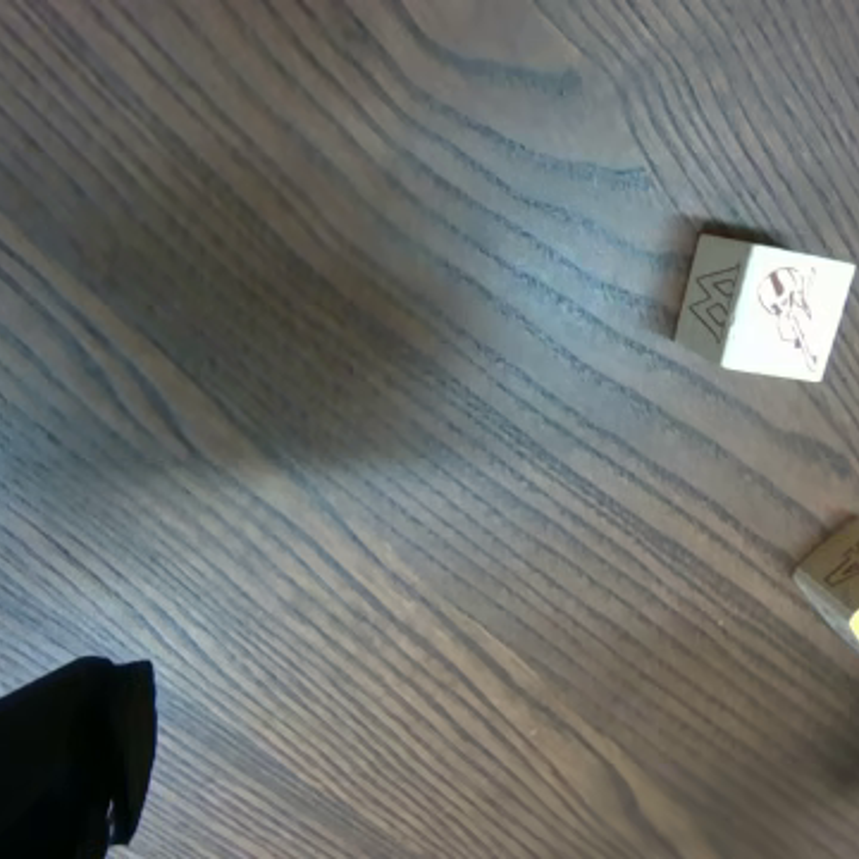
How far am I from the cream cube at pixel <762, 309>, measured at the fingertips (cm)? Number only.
13
